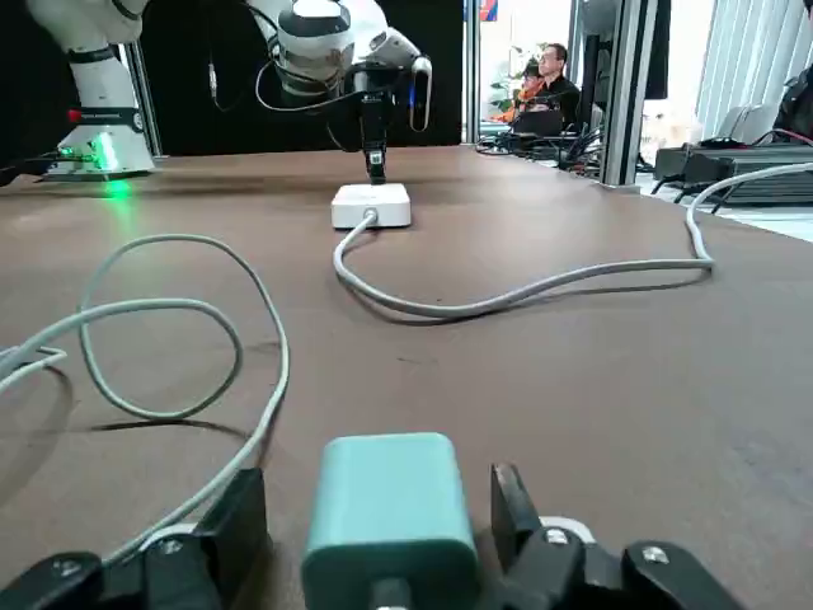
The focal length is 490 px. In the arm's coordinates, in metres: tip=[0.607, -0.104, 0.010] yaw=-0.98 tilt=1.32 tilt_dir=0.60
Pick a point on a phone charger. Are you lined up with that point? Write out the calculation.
Phone charger: at (391, 507)
Spot straight below the gripper: (381, 479)
Error right in the picture ≈ 0.005 m
Error up in the picture ≈ -0.030 m
Picture right, in the arm's axes = (cos(yaw), sin(yaw)) = (cos(-0.98), sin(-0.98)) = (0.557, -0.830)
Picture up, in the arm's axes = (-sin(yaw), cos(yaw)) = (0.830, 0.557)
Move = error right · picture right + error up · picture up = 0.005 · (0.557, -0.830) + (-0.030) · (0.830, 0.557) = (-0.022, -0.021) m
Target = tip + move = (0.607, -0.104) + (-0.022, -0.021) = (0.585, -0.125) m
Length of the move = √((-0.022)² + (-0.021)²) = 0.030 m
Lined up (within 0.02 m)? 0.030 ≥ 0.02, so no
